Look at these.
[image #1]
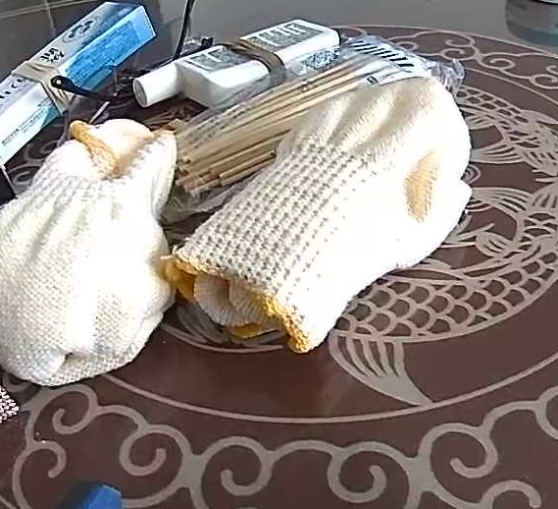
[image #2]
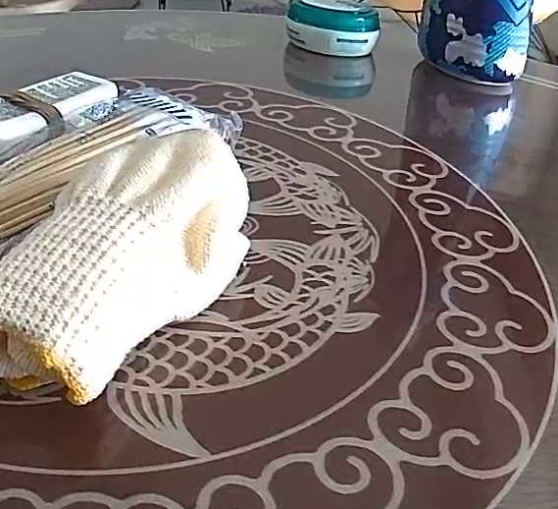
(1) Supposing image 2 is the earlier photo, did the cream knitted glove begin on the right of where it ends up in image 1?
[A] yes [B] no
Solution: [B] no
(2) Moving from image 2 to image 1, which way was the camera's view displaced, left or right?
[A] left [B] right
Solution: [A] left
